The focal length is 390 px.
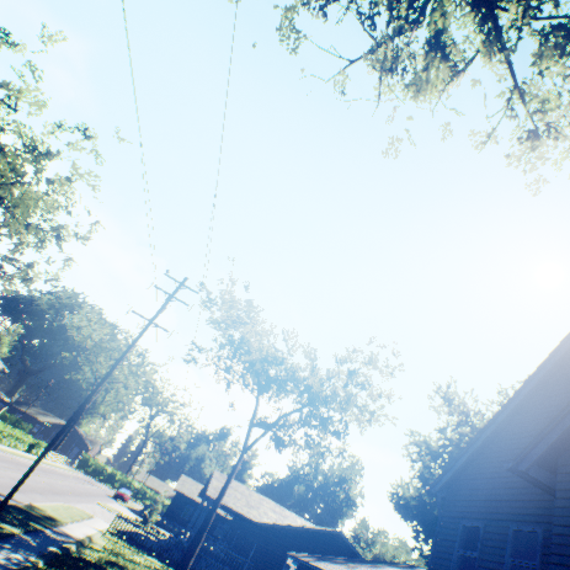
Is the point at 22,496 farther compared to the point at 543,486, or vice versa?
the point at 22,496

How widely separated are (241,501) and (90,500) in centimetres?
1534

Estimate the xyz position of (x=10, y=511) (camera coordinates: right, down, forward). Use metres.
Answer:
(-10.71, 9.02, 16.26)

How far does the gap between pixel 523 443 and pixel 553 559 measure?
419 centimetres

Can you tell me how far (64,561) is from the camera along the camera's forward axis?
1348 centimetres

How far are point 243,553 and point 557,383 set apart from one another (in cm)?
3244

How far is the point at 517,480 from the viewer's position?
9.88 metres

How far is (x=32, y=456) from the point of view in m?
50.4

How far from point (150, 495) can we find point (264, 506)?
59553 millimetres

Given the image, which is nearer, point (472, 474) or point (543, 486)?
point (543, 486)

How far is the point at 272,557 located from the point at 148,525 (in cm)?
1679

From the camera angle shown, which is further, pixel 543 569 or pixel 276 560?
pixel 276 560

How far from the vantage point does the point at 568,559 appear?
21.0 feet

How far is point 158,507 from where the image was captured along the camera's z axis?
3987cm

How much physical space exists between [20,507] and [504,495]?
19.5 meters

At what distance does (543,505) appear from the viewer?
28.7 ft

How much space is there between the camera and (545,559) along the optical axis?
7.96m

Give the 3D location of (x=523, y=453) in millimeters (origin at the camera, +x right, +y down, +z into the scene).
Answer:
(5126, 3608, 7865)

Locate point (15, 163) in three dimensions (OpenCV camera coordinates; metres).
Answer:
(-18.17, -8.23, 28.90)

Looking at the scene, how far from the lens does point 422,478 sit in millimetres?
40343

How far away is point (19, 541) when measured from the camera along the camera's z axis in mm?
13009

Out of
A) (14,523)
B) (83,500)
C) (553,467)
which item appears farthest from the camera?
(83,500)

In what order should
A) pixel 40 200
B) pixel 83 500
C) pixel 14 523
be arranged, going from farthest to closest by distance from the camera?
pixel 83 500
pixel 40 200
pixel 14 523
